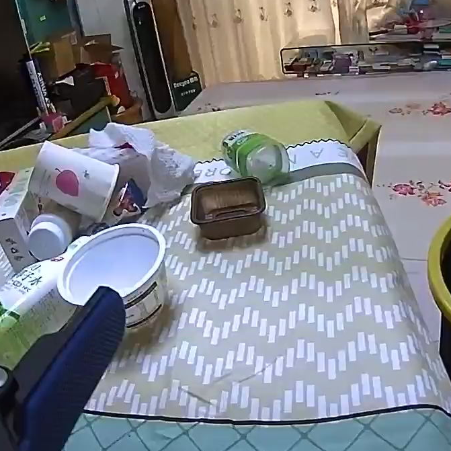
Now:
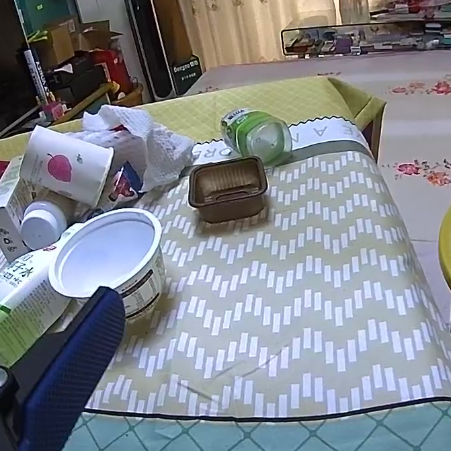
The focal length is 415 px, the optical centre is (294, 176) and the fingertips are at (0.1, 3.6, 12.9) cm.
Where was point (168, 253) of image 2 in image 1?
[170, 266]
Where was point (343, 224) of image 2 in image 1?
[336, 243]
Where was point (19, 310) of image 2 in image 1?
[27, 317]
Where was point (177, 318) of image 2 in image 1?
[178, 328]
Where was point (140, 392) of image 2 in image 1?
[143, 396]
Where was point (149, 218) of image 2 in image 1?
[153, 233]
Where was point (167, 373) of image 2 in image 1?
[168, 378]
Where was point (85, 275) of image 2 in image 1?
[91, 285]
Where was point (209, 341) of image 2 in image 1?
[208, 349]
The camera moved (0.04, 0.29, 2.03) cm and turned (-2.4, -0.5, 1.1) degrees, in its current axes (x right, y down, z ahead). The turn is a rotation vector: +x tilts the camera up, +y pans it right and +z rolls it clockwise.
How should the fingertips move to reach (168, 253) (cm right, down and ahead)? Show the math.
In image 1: (170, 266)
Lens distortion: small
With the camera's turn undone = (170, 266) rotated by (2.4, 0.5, -1.1) degrees = (177, 250)
Parallax in x = 177 - 168 = 9 px, too small to triangulate
Estimated depth ≈ 33.9 cm
Right of the camera ≈ -10.9 cm
Down from the camera ≈ 6.5 cm
From the fingertips = (right, down, depth) - fingertips = (-10.9, 6.5, 33.9) - (0.1, 3.6, 12.9) = (-11.0, 2.9, 21.0) cm
Would the fingertips close on that exact spot? no
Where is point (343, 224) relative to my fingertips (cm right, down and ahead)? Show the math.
In image 1: (336, 243)
Lens distortion: small
With the camera's turn undone = (336, 243) rotated by (2.4, 0.5, -1.1) degrees = (341, 224)
Parallax in x = 341 - 343 = -2 px, too small to triangulate
Estimated depth ≈ 34.1 cm
Right of the camera = (x - centre x) * depth / focal length = (343 - 294) * 34.1 / 415 = 4.0 cm
Down from the camera = (y - centre y) * depth / focal length = (224 - 176) * 34.1 / 415 = 3.9 cm
From the fingertips = (right, down, depth) - fingertips = (4.0, 3.9, 34.1) - (0.1, 3.6, 12.9) = (3.9, 0.3, 21.2) cm
Would the fingertips close on that exact spot? no
